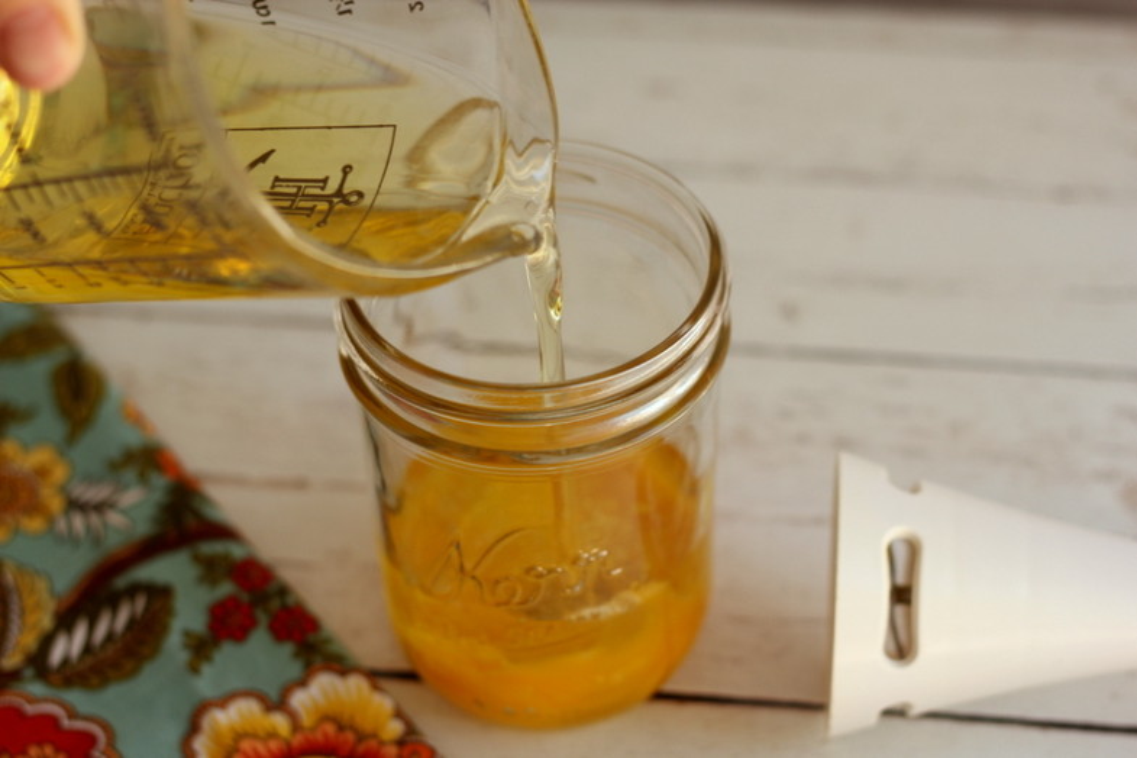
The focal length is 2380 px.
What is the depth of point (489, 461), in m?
0.524
